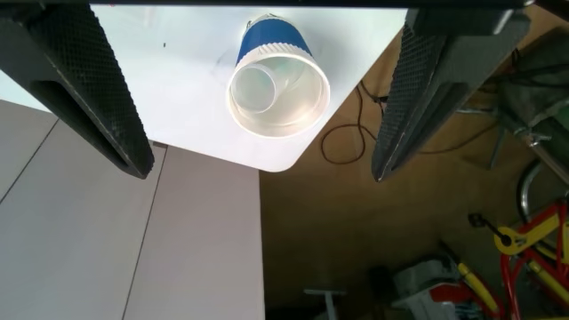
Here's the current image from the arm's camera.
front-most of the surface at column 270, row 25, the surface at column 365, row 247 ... surface at column 270, row 25
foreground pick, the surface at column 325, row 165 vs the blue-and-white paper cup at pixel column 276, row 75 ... blue-and-white paper cup at pixel column 276, row 75
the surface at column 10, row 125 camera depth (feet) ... 3.0
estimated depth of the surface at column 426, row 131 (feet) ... 0.3
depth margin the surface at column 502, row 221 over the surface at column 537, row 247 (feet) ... 1.7
